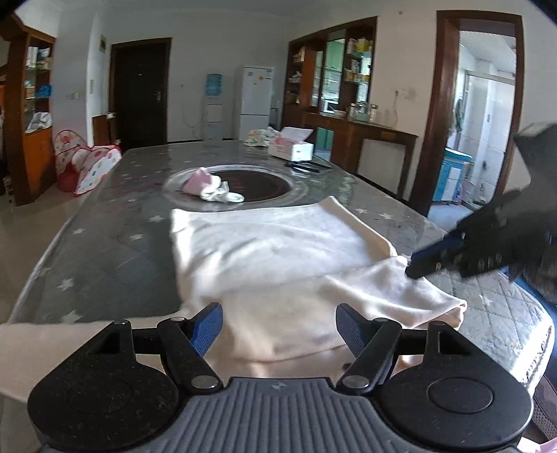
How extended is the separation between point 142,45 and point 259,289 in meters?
4.780

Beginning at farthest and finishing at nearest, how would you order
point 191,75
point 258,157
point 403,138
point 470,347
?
point 191,75 > point 403,138 > point 258,157 > point 470,347

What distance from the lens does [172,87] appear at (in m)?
3.460

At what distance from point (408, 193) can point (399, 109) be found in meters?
0.838

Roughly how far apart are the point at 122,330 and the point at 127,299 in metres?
0.181

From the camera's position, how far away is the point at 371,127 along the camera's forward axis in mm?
1747

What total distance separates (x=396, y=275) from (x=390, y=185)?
242.7cm

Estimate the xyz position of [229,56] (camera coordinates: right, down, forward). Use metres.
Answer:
(-0.858, -3.143, 3.444)

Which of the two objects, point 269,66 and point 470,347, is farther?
point 269,66

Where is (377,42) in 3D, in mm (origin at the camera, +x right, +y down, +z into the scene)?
(1037, -2166, 1995)

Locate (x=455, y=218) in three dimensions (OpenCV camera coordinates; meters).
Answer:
(1.989, -0.300, 2.452)

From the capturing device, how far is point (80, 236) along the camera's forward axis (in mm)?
316

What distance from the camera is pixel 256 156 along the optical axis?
80.0cm

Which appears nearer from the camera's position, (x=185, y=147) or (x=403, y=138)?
(x=185, y=147)

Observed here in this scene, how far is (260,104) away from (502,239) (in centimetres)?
425.0

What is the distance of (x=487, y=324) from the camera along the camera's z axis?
0.227 meters

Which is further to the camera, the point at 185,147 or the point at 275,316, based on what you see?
the point at 185,147

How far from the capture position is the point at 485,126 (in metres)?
2.648

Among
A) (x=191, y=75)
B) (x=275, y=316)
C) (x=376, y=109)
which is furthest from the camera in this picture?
(x=191, y=75)

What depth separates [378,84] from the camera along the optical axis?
2.194 metres

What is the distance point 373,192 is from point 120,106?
456.7 cm

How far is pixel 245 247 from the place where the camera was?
0.319 m

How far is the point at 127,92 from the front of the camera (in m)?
3.231
